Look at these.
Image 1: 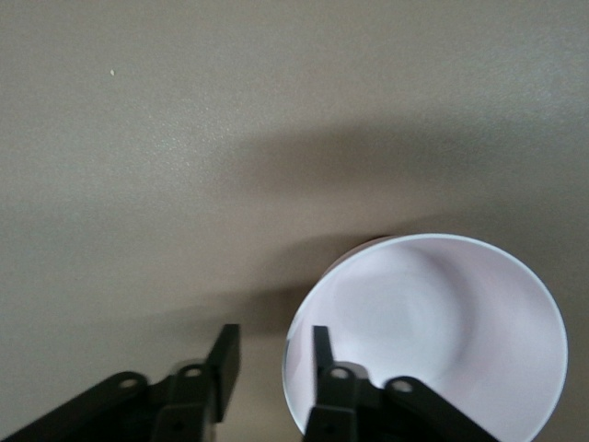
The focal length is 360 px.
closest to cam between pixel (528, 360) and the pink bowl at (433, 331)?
Pixel (528, 360)
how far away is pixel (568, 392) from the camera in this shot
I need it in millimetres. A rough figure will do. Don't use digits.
One hundred ninety-nine millimetres
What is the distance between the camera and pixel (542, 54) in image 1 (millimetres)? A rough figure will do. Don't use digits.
One hundred sixty-four millimetres
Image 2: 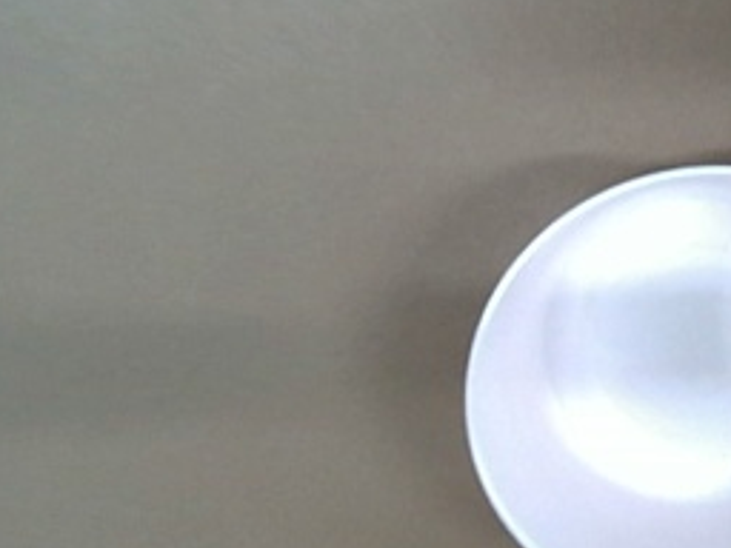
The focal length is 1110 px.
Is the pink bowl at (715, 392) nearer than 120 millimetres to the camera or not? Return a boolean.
False
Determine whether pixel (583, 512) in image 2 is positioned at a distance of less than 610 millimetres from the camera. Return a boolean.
True
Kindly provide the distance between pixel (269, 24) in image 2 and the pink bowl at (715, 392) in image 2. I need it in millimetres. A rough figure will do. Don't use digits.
One hundred fifty-five millimetres
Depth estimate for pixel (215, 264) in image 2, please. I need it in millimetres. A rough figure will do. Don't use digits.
Three hundred fourteen millimetres
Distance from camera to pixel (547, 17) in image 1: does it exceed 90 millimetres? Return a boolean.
True
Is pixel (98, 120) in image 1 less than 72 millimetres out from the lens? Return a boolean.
False
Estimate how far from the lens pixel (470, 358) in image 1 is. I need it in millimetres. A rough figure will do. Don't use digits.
One hundred eighty-six millimetres
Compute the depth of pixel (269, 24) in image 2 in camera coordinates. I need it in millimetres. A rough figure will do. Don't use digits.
Two hundred ninety-three millimetres
